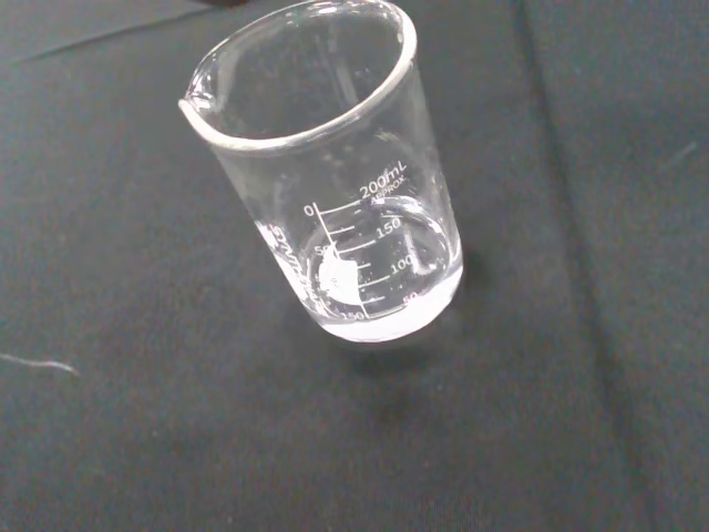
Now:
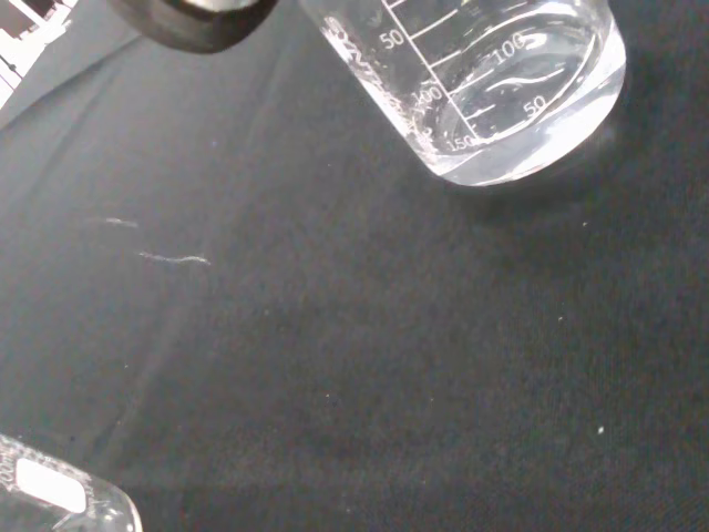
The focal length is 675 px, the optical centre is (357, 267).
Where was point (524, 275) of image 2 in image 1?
[397, 425]
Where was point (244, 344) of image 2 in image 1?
[132, 463]
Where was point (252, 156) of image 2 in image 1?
[114, 262]
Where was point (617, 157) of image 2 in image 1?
[459, 337]
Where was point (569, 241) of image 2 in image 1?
[429, 400]
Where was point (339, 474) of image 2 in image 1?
out of view
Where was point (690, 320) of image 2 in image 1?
[515, 475]
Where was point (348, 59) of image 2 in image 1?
[274, 246]
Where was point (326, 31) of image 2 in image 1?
[263, 227]
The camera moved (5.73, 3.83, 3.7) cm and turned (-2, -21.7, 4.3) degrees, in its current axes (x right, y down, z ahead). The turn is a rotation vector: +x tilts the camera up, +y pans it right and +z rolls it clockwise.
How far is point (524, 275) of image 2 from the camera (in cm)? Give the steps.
Same point in image 1: (397, 425)
Lens distortion: small
With the camera's turn undone = (397, 425) rotated by (2, 21.7, -4.3) degrees = (684, 401)
Shift in x = 684 − 524 = 160 px
Pixels from centre = 684 − 357 = 327 px
Depth = (focal length × move right − pixels from centre × move ahead) / shift = (675 × 5.73 − 327 × 3.7) / 160 = (3867.75 − 1209.9) / 160 = 2657.85 / 160 = 16.6 cm
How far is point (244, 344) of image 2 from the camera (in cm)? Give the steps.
Same point in image 1: (132, 463)
Lens distortion: small
With the camera's turn undone = (132, 463) rotated by (2, 21.7, -4.3) degrees = (410, 435)
Shift in x = 410 − 244 = 166 px
Pixels from centre = 410 − 357 = 53 px
Depth = (focal length × move right − pixels from centre × move ahead) / shift = (675 × 5.73 − 53 × 3.7) / 166 = (3867.75 − 196.1) / 166 = 3671.65 / 166 = 22.1 cm
